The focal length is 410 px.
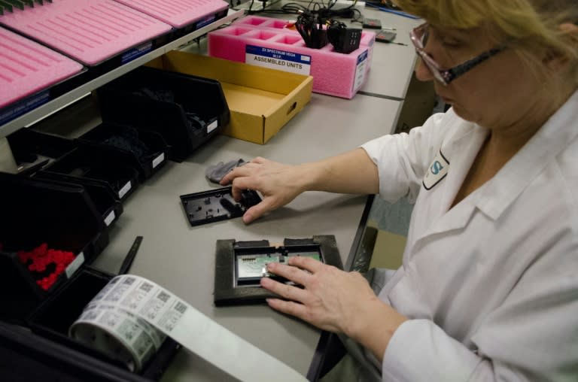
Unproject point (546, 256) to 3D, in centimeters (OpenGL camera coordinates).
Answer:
(34, -9, -55)

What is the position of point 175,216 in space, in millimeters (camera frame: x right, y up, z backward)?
(-243, -56, -879)

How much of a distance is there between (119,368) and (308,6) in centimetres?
213

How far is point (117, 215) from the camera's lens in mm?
813

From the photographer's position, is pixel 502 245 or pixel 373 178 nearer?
pixel 502 245

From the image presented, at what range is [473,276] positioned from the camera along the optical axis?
0.65 m

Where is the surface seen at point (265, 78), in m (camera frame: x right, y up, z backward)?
(-0.08, 0.37, -1.36)

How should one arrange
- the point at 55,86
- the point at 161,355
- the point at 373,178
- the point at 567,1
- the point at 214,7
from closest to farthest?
the point at 567,1
the point at 161,355
the point at 55,86
the point at 373,178
the point at 214,7

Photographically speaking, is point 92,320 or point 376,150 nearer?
point 92,320

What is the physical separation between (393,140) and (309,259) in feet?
1.37

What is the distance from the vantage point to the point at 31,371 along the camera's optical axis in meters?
0.54

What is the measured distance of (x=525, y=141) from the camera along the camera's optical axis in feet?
2.16

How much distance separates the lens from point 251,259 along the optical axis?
77 centimetres

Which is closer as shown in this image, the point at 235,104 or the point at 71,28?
the point at 71,28

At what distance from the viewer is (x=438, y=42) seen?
0.59 metres

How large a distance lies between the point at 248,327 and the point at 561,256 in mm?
458

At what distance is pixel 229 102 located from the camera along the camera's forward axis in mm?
1300

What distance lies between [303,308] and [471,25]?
476 mm

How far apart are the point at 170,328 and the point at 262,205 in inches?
14.2

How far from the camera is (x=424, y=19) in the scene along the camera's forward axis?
0.57 meters

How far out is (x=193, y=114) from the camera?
1.15 m

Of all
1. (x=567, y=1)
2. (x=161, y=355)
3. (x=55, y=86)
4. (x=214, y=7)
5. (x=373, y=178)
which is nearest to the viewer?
(x=567, y=1)

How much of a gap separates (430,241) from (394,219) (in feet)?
5.01
